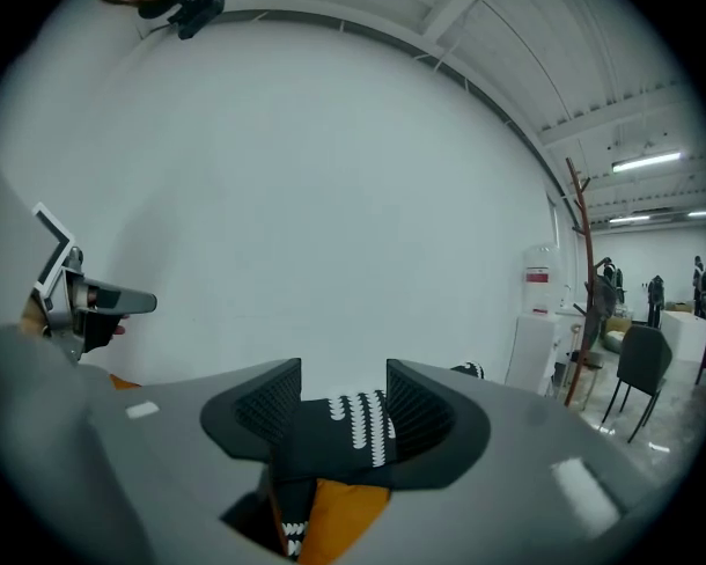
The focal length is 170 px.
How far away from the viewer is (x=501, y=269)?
871 mm

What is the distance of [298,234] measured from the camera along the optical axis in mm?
502

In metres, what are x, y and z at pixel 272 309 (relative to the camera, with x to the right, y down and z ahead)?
(-0.237, 0.082, 0.485)

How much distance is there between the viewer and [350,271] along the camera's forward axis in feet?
1.833

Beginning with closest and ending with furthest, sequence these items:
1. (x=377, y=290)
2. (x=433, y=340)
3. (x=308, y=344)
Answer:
(x=308, y=344) < (x=377, y=290) < (x=433, y=340)

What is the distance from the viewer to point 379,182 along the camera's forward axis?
0.585 metres

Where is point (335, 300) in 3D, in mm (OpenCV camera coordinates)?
(-56, 57, 546)

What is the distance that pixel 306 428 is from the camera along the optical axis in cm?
45.2

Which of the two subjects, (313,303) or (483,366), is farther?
(483,366)

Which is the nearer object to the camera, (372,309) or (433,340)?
(372,309)

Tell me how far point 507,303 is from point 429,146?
1.025m

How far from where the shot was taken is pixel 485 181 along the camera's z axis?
2.695 feet

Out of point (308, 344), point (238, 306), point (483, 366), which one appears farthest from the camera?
point (483, 366)

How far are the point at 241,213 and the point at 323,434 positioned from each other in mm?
738

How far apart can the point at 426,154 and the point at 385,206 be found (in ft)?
1.270

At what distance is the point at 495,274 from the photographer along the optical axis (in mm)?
847

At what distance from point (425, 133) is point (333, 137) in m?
0.489

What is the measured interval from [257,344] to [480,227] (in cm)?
111.8

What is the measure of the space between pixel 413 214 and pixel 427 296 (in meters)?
0.327

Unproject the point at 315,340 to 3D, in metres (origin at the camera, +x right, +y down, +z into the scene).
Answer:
(-0.117, 0.185, 0.529)

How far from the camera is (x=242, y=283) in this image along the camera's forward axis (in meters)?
0.454

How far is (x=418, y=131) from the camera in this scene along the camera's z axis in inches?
25.63
